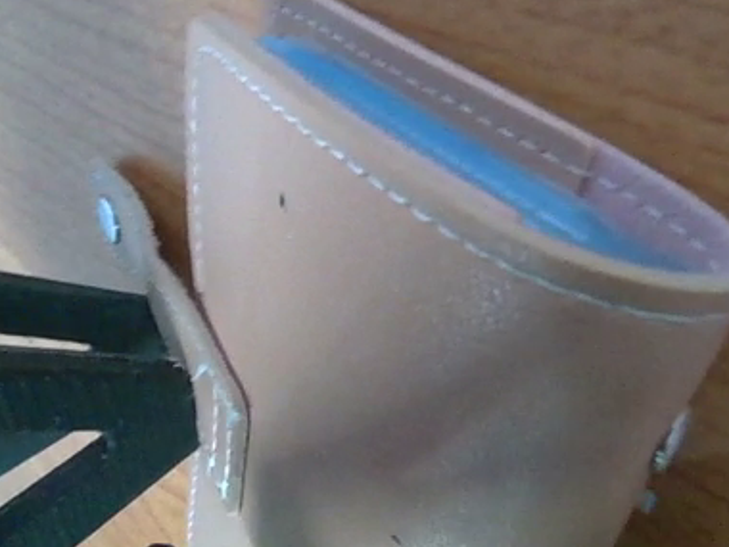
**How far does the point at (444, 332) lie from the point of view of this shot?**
6.7 centimetres from the camera.

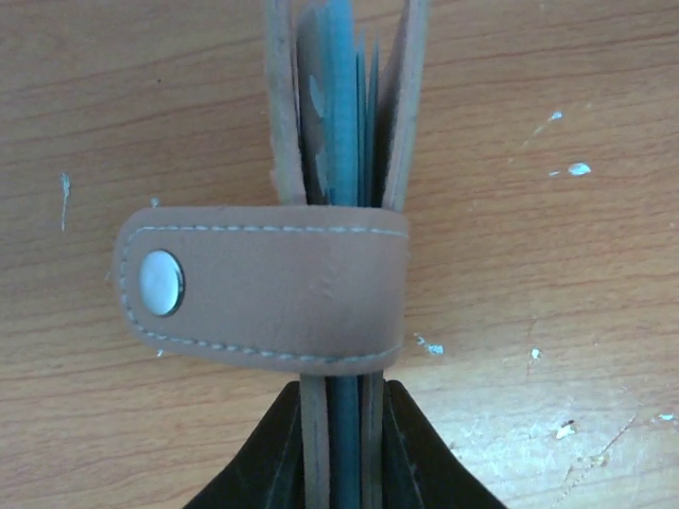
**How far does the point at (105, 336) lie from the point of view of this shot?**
14.1 centimetres from the camera.

